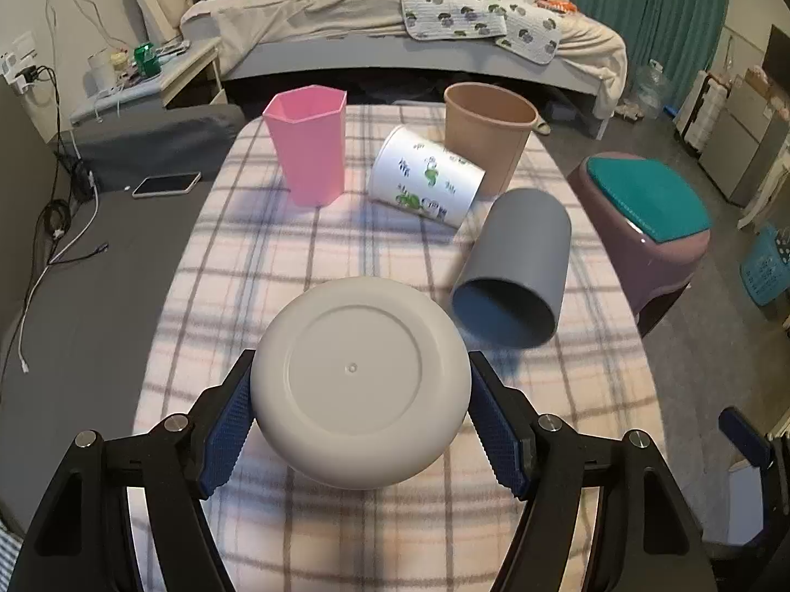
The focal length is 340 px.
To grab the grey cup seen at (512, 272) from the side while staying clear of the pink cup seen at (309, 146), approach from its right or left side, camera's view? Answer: right
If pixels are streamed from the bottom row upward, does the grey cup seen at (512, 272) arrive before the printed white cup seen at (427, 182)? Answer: yes
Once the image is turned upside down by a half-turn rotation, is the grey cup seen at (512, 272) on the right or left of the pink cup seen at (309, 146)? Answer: left
